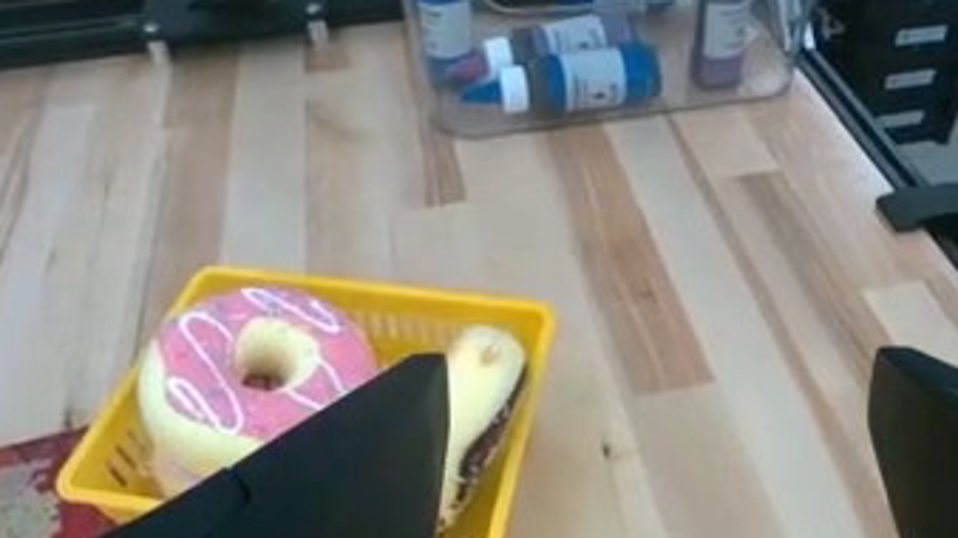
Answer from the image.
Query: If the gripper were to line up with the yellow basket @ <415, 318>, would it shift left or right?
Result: left
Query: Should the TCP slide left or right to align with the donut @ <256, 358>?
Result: left
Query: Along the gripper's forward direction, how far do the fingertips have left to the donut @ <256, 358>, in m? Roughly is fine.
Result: 0.21
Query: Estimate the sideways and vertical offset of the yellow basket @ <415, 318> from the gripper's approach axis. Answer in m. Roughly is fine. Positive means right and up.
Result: -0.08, -0.11
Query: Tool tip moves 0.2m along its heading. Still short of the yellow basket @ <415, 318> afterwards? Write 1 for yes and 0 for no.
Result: 1
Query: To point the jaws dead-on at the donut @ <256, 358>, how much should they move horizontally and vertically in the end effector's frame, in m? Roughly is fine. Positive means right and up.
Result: -0.13, -0.11
